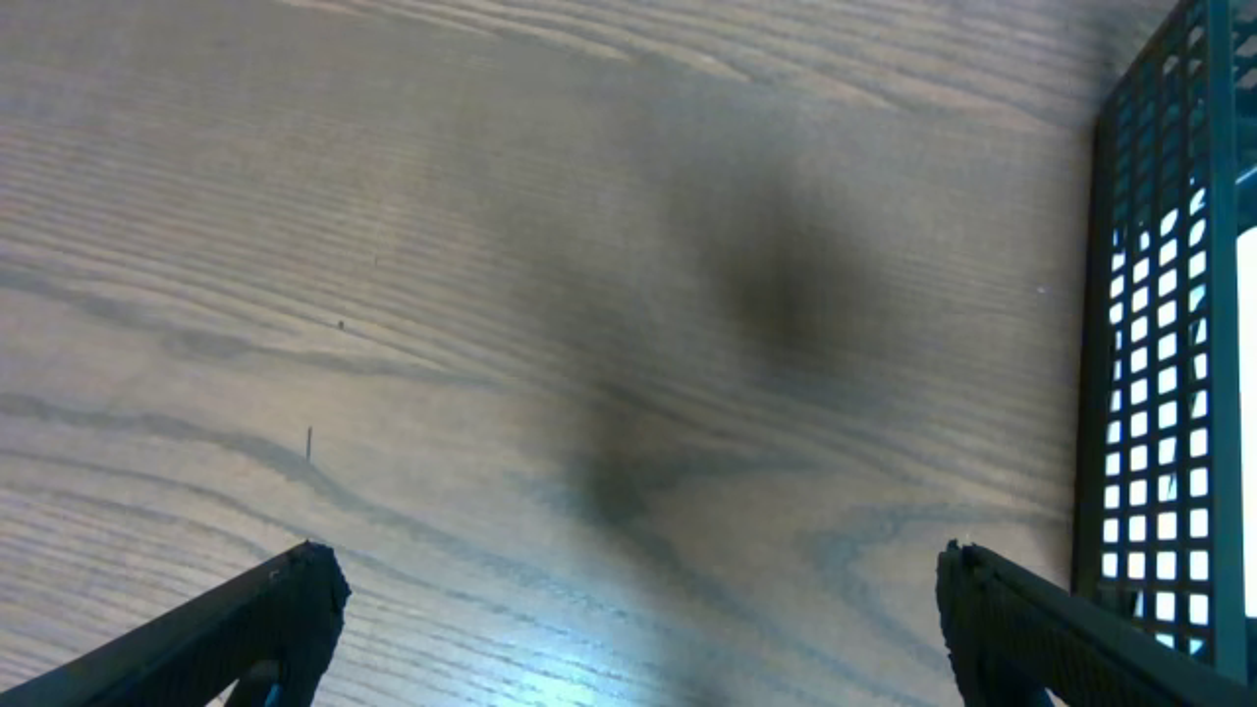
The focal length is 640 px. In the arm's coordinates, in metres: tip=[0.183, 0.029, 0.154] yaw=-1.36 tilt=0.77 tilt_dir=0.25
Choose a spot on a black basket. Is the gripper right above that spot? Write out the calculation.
Black basket: pixel (1159, 503)
Spot straight below the gripper: (643, 570)
Offset right in the image ≈ 0.163 m
Offset up in the image ≈ 0.022 m
Image right, in the arm's axes = (cos(yaw), sin(yaw)) = (cos(-1.36), sin(-1.36)) = (0.209, -0.978)
Image up, in the arm's axes = (-sin(yaw), cos(yaw)) = (0.978, 0.209)
Move = offset right * image right + offset up * image up = 0.163 * (0.209, -0.978) + 0.022 * (0.978, 0.209) = (0.056, -0.155) m
Goal = tip + move = (0.183, 0.029) + (0.056, -0.155) = (0.239, -0.126) m
Length of the move = sqrt(0.056^2 + (-0.155)^2) = 0.165 m
Lined up (within 0.02 m)? 0.165 >= 0.02, so no
